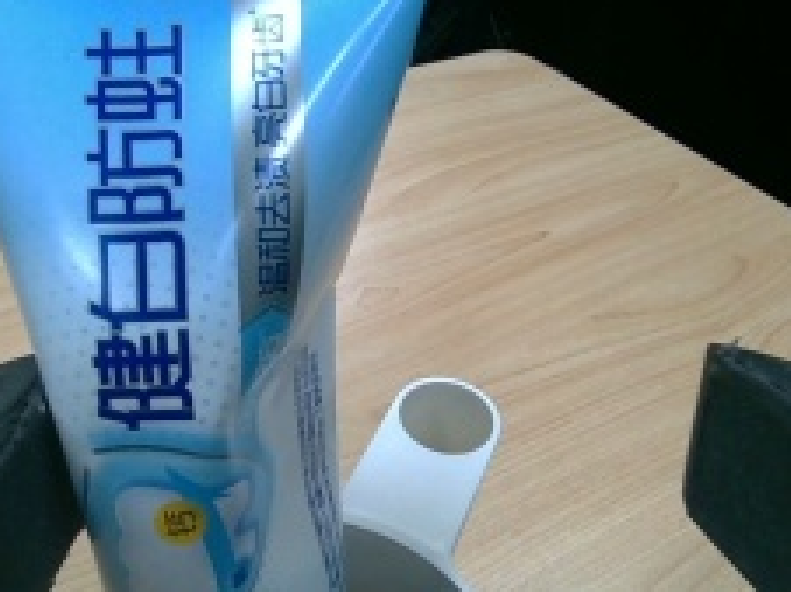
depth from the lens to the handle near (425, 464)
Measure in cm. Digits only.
14.3

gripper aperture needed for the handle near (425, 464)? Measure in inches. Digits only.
0.8

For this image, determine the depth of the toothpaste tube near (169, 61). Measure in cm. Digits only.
6.5

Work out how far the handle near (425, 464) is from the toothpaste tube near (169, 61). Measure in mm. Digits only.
98

